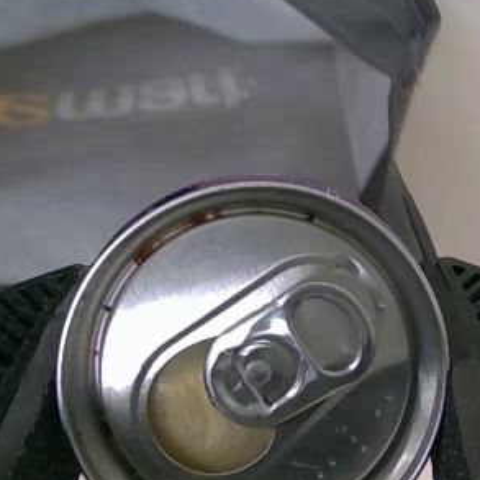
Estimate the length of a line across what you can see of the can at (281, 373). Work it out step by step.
Physical size: about 5.5 cm
Opposite edges: (58, 373), (446, 373)
Apparent size = 446 - 58 = 388 px
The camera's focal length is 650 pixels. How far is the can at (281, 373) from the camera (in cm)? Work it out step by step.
Distance from the camera = focal length * physical size / apparent size = 650 * 5.5 / 388 = 9.2 cm
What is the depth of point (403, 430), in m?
0.093
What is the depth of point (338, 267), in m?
0.094
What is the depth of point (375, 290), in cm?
9.4
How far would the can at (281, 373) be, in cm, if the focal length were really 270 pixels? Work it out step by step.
Distance from the camera = focal length * physical size / apparent size = 270 * 5.5 / 388 = 3.8 cm
